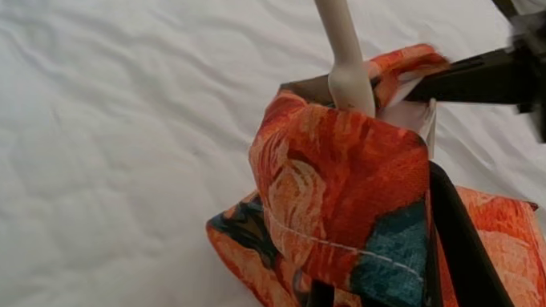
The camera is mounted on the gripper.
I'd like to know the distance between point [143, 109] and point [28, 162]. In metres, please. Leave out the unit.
0.105

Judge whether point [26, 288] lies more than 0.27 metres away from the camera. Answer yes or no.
Yes.

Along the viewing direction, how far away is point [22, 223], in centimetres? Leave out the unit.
43.0

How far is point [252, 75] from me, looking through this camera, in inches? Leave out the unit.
21.3

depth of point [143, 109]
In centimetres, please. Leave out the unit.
50.0

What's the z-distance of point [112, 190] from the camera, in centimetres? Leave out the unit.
45.5

